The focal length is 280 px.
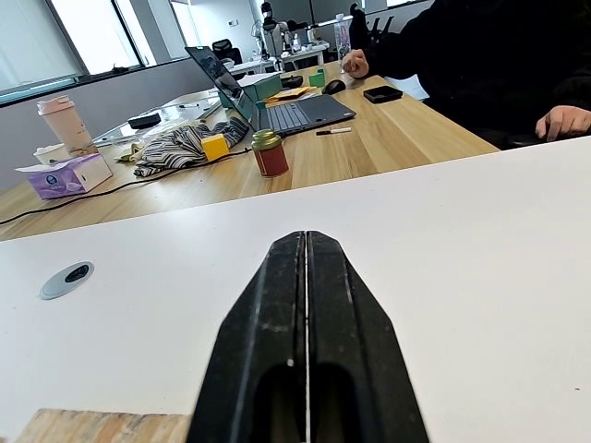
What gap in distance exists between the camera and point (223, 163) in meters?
0.604

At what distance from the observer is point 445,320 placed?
7.70 inches

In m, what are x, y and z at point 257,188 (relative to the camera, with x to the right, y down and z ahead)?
(-0.073, -0.071, 0.469)

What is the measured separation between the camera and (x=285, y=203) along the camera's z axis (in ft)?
1.247

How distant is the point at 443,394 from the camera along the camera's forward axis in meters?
0.159

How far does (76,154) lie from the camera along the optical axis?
0.804 meters

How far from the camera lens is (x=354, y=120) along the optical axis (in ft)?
2.197

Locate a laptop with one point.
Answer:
[276,110]

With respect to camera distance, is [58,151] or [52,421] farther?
[58,151]

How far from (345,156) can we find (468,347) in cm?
38.6

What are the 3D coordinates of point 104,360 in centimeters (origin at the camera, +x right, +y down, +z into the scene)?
(-15.7, 10.4, 22.5)

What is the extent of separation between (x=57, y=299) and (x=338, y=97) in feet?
2.951

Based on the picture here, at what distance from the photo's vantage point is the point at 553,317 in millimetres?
183

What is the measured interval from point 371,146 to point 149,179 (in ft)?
1.542

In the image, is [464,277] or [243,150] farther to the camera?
[243,150]

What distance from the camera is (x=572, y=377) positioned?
15.2 centimetres

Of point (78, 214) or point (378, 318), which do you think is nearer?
point (378, 318)

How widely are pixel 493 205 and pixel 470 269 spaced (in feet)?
0.340
